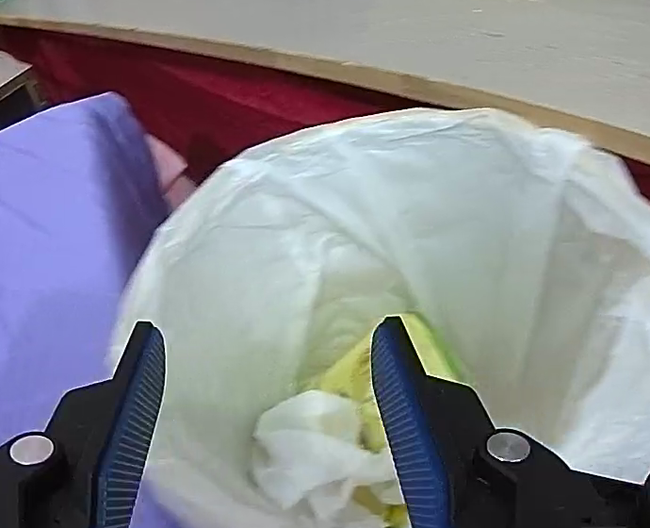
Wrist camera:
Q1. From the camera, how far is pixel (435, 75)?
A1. 328 mm

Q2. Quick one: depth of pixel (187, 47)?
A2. 469 mm

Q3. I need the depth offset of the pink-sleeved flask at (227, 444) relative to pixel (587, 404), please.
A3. no pink-sleeved flask in this image

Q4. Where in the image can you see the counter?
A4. (500, 41)

